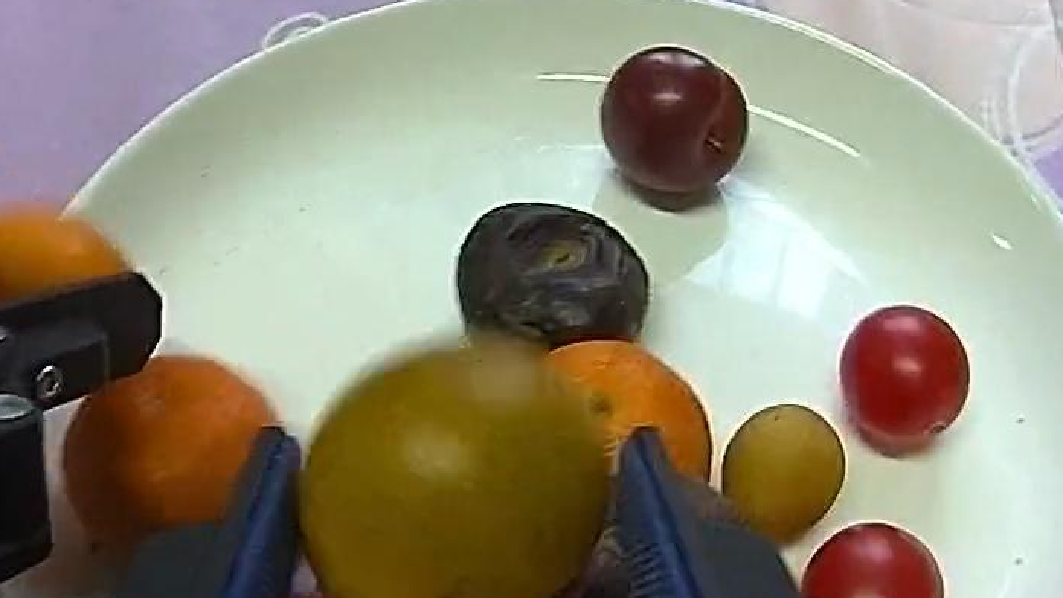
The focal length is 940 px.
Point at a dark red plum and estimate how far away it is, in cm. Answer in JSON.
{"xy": [673, 118], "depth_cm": 23.3}
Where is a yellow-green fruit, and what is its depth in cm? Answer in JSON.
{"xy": [450, 501], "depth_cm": 9.6}
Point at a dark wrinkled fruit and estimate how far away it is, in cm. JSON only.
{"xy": [554, 272], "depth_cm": 20.4}
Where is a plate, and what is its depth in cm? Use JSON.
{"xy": [304, 180], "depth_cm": 25.8}
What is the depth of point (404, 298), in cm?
23.4
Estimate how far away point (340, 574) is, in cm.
10.0
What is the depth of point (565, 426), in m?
0.105
